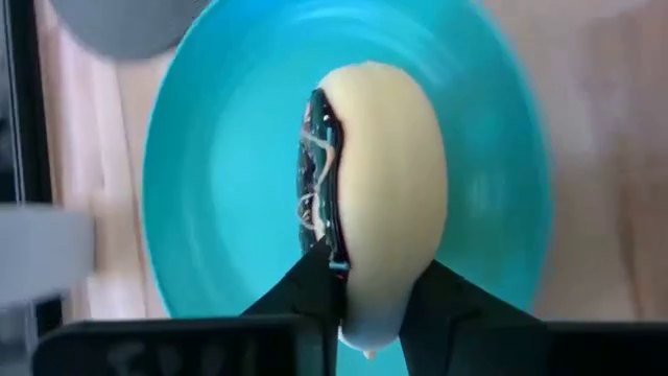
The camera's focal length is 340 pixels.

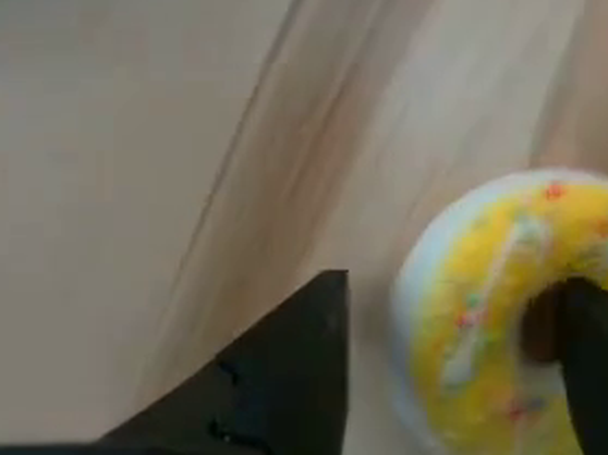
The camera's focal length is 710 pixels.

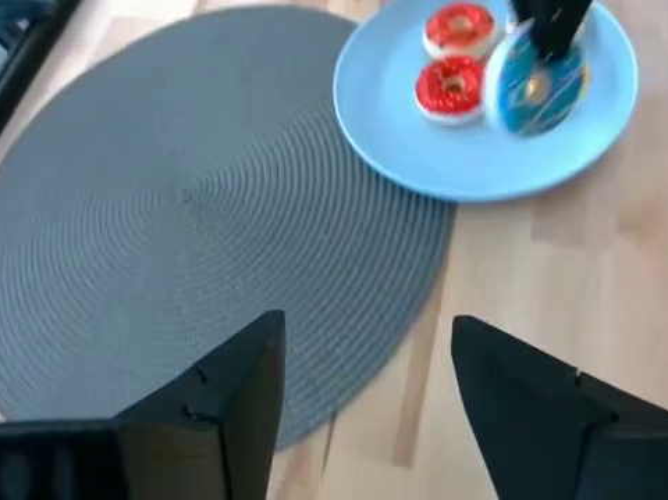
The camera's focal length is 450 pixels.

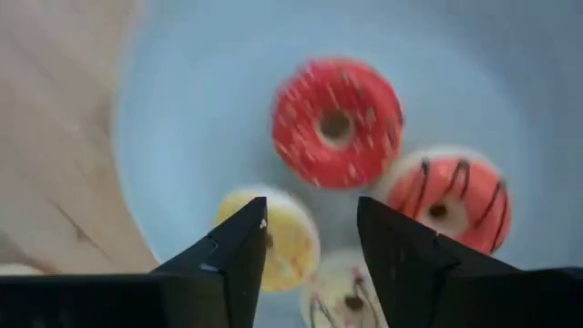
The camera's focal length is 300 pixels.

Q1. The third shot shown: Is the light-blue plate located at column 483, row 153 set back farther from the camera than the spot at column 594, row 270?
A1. Yes

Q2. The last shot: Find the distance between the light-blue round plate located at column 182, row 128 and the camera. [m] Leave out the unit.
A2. 0.140

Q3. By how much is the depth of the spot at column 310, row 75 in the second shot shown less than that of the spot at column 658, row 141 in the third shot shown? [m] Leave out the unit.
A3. 0.151

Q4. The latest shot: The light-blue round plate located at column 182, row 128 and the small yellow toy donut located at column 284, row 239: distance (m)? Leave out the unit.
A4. 0.071

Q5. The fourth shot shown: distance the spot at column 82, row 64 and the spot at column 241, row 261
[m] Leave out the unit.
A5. 0.141

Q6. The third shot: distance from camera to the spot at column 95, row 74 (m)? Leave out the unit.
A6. 0.398

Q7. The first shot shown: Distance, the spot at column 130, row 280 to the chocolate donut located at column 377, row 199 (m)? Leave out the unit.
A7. 0.254

